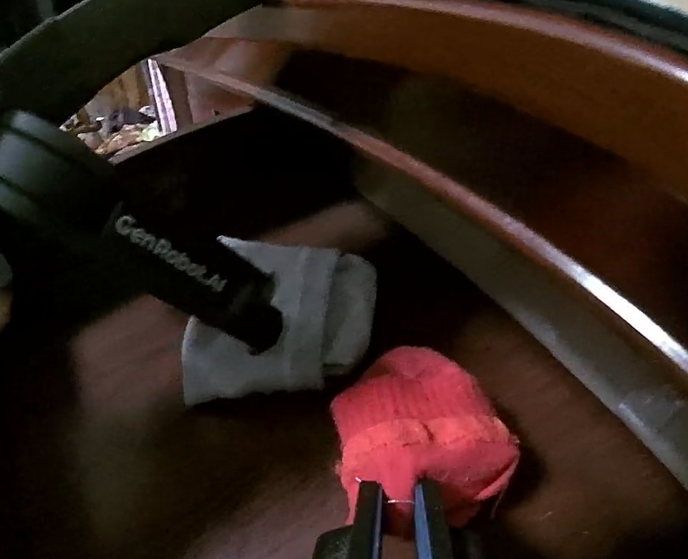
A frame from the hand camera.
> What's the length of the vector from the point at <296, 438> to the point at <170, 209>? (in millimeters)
Around 177 millimetres.
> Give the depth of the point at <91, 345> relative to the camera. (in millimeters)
Around 234 millimetres.
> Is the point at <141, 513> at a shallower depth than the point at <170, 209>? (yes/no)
Yes.
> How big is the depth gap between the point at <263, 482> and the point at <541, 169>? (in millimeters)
Around 71 millimetres.
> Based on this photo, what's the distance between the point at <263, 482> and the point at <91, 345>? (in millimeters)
Around 147 millimetres.
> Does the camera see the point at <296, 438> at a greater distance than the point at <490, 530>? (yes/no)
Yes.
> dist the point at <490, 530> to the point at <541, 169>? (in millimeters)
Around 126 millimetres.
